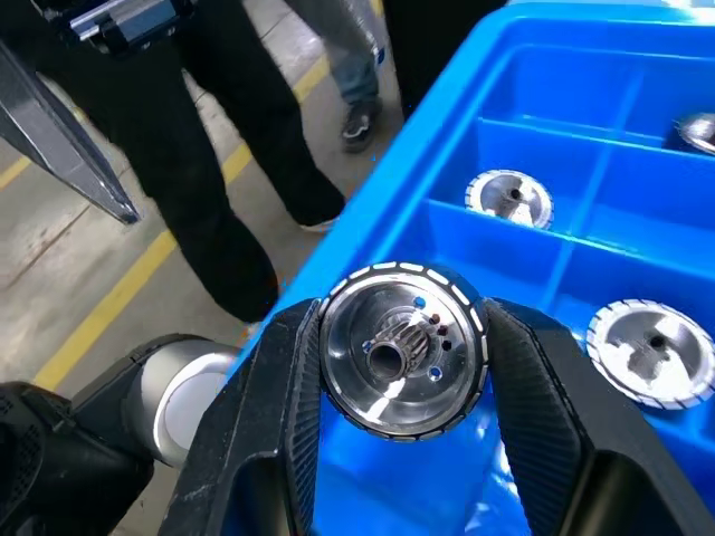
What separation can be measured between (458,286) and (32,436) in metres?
0.277

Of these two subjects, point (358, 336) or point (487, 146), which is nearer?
point (358, 336)

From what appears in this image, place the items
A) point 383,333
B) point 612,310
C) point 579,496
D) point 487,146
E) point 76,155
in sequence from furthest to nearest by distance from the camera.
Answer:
point 487,146 → point 612,310 → point 76,155 → point 383,333 → point 579,496

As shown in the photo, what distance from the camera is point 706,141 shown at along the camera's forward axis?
0.174 m

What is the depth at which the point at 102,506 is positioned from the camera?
278 mm

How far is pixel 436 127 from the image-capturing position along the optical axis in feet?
0.557

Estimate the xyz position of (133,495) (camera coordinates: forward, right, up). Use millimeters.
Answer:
(301, -149, -157)

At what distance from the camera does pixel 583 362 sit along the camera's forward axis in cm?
6.9

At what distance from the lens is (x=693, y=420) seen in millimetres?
150

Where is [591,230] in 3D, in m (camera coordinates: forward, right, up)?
(0.187, 0.103, 0.016)

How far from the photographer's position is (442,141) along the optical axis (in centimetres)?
17.5

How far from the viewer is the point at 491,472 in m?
0.147

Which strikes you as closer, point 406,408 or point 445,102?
point 406,408

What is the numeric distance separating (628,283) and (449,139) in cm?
8.5

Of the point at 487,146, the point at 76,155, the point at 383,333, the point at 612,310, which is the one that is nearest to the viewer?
the point at 383,333

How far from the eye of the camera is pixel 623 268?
0.150 metres

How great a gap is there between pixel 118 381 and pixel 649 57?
0.350m

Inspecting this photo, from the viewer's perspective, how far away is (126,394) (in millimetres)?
305

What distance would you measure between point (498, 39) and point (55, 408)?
32.3cm

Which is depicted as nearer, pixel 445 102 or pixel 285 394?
pixel 285 394

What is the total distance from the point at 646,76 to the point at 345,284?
0.578 feet

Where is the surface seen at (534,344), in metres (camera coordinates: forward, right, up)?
(0.074, 0.031, -0.013)

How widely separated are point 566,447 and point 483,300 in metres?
0.040
